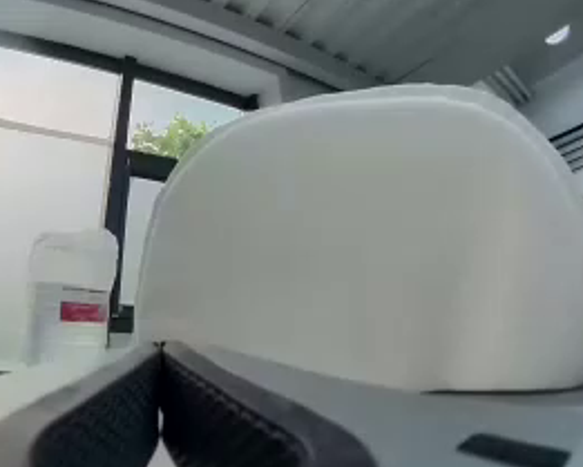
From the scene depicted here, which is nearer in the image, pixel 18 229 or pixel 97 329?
pixel 97 329

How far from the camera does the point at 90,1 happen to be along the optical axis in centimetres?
128.6

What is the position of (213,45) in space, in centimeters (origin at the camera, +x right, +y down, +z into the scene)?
(-40.1, -111.4, 178.3)

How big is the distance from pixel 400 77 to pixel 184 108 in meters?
1.843

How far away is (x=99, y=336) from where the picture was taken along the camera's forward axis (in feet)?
2.810

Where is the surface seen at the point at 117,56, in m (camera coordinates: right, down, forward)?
(-0.979, -1.062, 1.633)

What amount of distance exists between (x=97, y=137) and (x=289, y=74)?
4.403 ft

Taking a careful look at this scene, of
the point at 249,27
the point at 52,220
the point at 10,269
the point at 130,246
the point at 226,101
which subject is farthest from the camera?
the point at 226,101

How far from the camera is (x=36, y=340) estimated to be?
739mm

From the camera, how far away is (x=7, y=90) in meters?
1.210

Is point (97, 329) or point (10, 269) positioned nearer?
point (97, 329)

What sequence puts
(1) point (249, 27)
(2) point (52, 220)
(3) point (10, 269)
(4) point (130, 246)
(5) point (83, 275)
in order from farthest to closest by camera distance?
(1) point (249, 27) → (4) point (130, 246) → (2) point (52, 220) → (3) point (10, 269) → (5) point (83, 275)

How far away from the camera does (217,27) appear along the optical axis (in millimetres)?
1714

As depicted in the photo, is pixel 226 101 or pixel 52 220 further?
pixel 226 101

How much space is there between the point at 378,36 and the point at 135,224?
209.1 cm

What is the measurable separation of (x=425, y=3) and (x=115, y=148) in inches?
85.49

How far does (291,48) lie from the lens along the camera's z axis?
2091 millimetres

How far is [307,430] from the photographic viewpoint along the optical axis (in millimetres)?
76

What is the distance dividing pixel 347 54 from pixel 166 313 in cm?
262.9

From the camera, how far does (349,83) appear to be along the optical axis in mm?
2452

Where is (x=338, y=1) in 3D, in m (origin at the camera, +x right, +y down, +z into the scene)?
(0.391, -1.406, 1.900)

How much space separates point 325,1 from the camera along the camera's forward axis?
6.187 feet

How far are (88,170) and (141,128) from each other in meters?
0.441
